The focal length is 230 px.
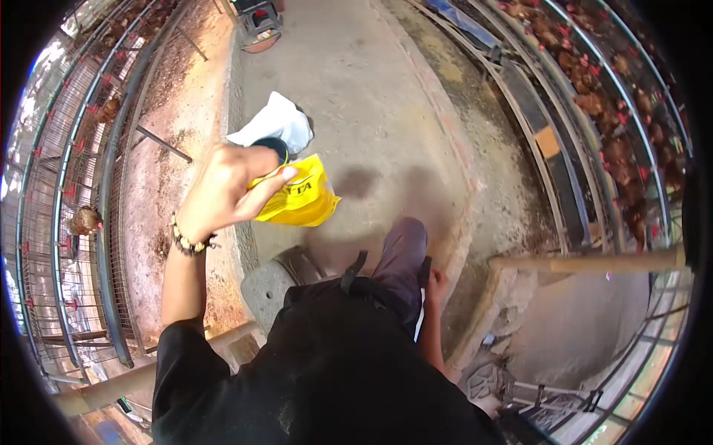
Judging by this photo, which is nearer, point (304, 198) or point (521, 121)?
point (304, 198)

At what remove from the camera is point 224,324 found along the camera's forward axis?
133.9 centimetres

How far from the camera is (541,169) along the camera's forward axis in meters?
1.050

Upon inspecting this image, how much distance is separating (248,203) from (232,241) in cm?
120.6

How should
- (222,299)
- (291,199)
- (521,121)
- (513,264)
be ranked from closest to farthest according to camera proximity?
(291,199) → (521,121) → (513,264) → (222,299)

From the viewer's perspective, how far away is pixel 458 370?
1100mm

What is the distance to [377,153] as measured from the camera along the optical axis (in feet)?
4.833

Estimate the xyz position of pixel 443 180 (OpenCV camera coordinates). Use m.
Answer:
(0.628, -0.233, 1.434)

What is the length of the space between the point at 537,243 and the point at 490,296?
1.841ft

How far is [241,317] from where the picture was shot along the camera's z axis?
4.461 feet

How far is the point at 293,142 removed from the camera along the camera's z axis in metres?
1.344

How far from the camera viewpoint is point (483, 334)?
1151mm

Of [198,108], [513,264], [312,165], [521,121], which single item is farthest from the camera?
[198,108]

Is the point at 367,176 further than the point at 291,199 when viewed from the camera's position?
Yes

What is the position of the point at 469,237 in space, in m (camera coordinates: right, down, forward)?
(0.692, 0.128, 1.199)

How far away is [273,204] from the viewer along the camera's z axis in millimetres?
274

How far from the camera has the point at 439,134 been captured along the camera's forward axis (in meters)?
1.447

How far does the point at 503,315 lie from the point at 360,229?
1143 millimetres

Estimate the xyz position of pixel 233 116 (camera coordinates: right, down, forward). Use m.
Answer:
(-0.899, -0.765, 1.476)

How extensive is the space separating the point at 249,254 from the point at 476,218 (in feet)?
4.640

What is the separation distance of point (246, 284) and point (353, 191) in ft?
2.777

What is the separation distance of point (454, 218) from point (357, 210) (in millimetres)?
647

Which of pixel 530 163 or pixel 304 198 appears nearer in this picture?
pixel 304 198
